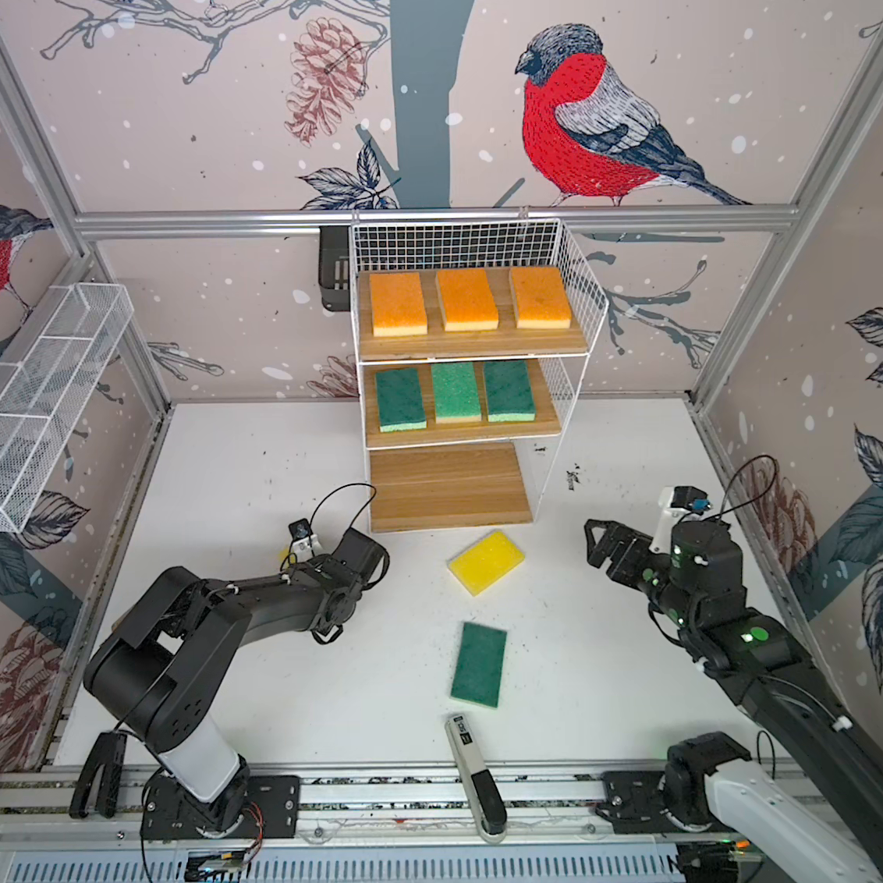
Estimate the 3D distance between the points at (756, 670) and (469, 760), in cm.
38.7
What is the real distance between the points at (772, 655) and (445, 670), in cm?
45.8
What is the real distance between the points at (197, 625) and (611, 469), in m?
0.856
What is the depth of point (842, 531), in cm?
86.6
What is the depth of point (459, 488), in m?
1.070
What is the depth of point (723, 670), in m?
0.551
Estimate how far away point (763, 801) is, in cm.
58.2
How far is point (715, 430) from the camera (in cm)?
123.5
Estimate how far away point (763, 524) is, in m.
1.073
